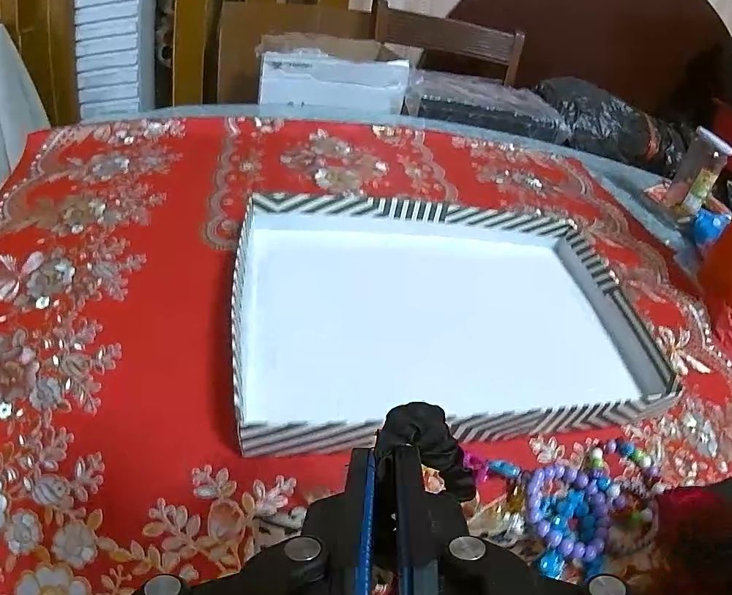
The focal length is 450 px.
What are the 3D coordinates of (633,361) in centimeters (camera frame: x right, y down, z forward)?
(23.5, 5.2, 34.3)

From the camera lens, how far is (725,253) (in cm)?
41.2

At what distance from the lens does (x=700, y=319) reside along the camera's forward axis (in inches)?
16.97

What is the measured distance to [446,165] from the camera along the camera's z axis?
0.579 meters

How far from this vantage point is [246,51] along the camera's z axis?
0.937 meters

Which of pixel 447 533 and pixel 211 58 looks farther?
pixel 211 58

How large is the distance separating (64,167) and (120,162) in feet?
0.269

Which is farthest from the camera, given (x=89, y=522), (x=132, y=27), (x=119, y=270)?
(x=132, y=27)

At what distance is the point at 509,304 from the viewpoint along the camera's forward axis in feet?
1.239

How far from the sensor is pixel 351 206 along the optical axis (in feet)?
1.299

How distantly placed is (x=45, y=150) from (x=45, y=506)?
20.08 inches

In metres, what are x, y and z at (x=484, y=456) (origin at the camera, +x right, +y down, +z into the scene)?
(0.075, 0.099, 0.264)

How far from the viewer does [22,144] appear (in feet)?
1.575

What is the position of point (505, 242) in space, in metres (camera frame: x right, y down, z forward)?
(0.143, -0.058, 0.447)

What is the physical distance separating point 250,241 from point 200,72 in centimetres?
87.7

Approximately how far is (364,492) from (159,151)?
1.748 feet

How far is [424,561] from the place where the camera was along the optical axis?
0.235 feet

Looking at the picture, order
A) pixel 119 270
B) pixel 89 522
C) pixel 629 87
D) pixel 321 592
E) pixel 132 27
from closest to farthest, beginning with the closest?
pixel 321 592 → pixel 89 522 → pixel 119 270 → pixel 132 27 → pixel 629 87

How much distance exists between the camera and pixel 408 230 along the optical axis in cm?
42.2

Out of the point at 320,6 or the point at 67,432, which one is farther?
the point at 320,6

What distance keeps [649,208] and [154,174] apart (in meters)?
0.761

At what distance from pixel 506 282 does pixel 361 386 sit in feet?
0.616

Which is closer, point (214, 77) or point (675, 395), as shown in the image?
point (675, 395)
